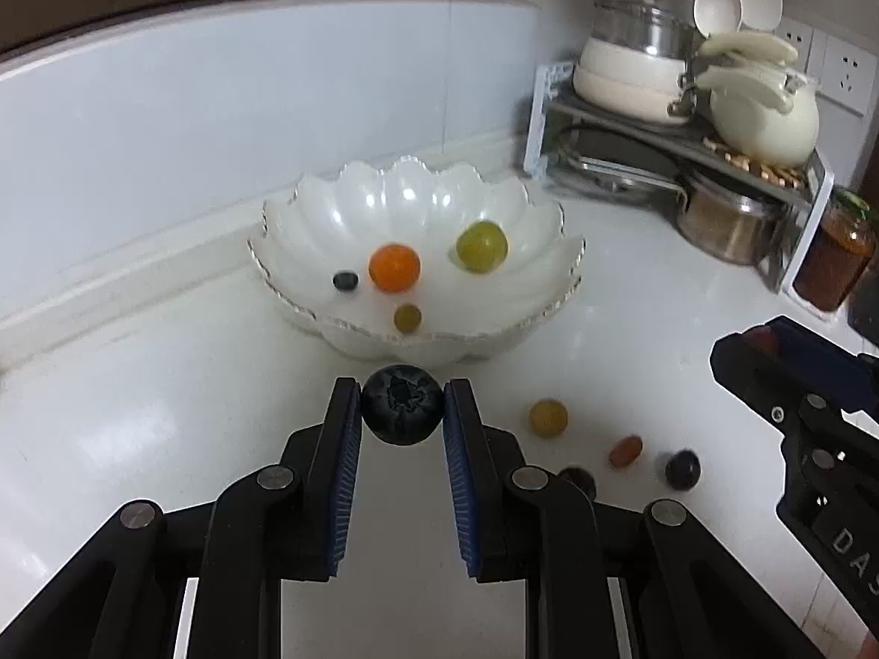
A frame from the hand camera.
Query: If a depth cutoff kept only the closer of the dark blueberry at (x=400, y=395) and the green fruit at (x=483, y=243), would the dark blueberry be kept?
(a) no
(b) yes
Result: b
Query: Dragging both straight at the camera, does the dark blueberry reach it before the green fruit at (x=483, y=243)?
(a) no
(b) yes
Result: b
